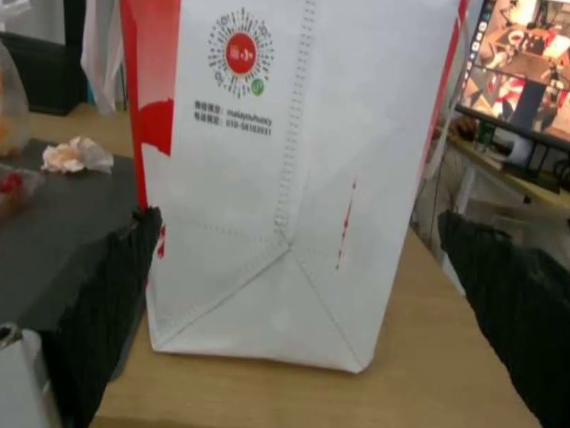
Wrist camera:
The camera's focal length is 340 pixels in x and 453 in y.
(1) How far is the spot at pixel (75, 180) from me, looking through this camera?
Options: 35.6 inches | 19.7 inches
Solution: 19.7 inches
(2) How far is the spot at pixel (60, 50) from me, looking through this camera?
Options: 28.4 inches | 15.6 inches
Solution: 28.4 inches
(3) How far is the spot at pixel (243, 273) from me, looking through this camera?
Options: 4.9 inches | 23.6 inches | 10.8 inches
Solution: 10.8 inches
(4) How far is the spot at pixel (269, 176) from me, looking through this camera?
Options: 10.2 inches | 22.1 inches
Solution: 10.2 inches
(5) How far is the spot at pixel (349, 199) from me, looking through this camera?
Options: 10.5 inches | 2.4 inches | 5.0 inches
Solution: 10.5 inches
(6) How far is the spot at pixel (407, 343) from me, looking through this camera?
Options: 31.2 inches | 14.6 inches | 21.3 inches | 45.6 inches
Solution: 14.6 inches
